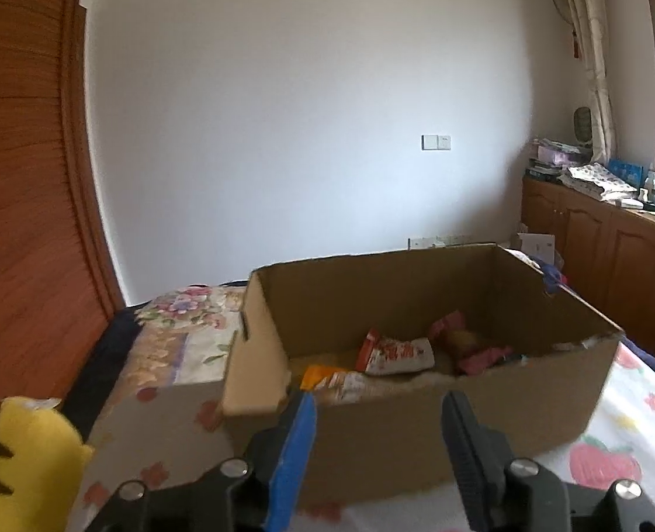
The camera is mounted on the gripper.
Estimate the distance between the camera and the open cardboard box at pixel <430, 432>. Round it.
8in
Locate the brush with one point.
There isn't a brush in this view.
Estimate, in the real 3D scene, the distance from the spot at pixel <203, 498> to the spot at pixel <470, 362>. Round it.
15in
